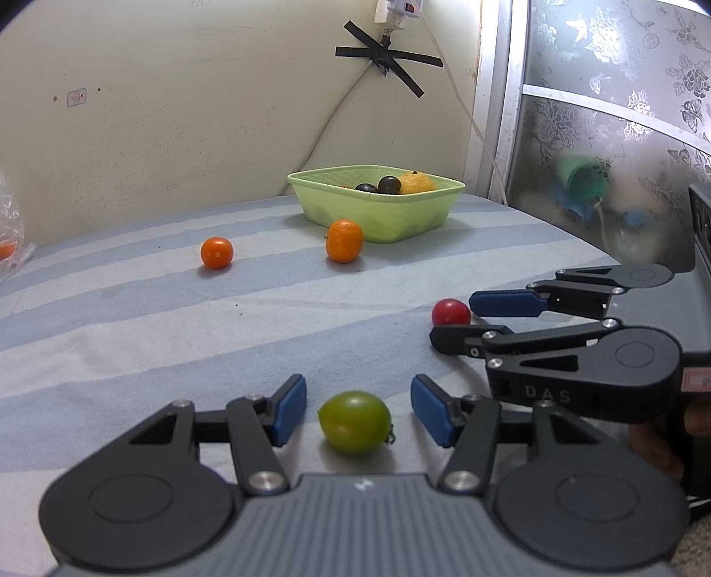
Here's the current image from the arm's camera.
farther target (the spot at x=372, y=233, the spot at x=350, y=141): The spot at x=350, y=141
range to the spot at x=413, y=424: 152 mm
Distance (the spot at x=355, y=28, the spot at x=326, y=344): 530 mm
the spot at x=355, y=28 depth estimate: 409 mm
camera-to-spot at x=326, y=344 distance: 196 mm
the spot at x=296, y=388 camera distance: 133 mm
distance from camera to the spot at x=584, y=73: 400 mm
